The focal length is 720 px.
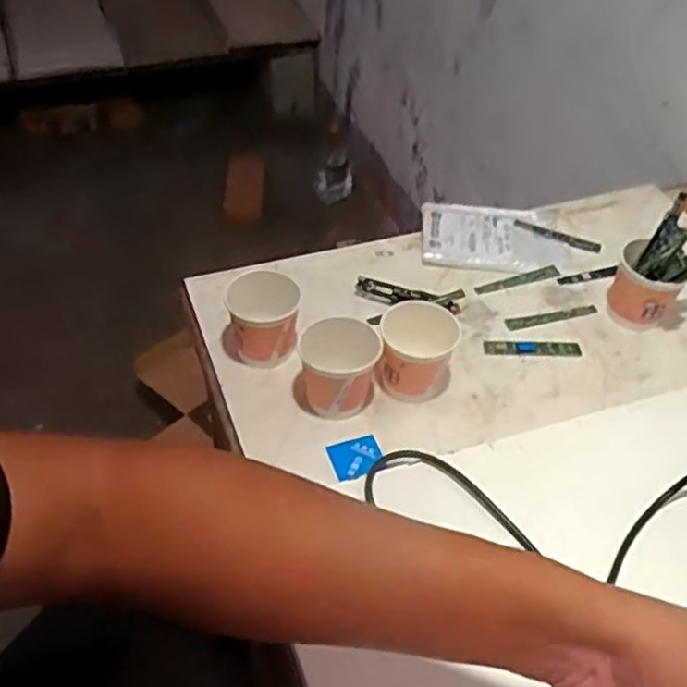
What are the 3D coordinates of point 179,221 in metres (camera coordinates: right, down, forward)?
(-0.394, -0.292, 1.719)

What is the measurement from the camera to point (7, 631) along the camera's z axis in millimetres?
601

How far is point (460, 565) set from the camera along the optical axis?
0.357 m

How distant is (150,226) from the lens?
5.744ft

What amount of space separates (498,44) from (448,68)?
17.3cm

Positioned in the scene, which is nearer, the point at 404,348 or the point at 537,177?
the point at 404,348

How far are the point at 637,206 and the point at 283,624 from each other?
715 millimetres

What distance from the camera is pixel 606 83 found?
3.631 feet

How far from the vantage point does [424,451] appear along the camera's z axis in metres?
0.594

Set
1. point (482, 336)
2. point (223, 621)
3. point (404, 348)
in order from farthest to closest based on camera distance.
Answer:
1. point (482, 336)
2. point (404, 348)
3. point (223, 621)

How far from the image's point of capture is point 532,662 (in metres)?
0.356

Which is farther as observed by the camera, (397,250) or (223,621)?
(397,250)

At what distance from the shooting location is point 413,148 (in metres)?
1.711

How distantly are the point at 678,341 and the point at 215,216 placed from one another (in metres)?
1.180

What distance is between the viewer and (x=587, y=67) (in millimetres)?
1155

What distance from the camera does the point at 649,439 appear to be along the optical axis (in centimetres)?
65.7

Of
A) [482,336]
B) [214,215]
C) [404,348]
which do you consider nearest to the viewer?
[404,348]

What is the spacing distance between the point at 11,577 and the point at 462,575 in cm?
21.5

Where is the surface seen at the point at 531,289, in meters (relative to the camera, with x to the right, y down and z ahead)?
(0.198, -0.056, 0.773)

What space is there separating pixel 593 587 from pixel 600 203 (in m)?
0.635

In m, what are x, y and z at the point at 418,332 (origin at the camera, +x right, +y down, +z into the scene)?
(0.066, -0.009, 0.642)

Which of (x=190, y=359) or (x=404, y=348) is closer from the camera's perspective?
(x=404, y=348)

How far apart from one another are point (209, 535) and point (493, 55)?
4.128ft
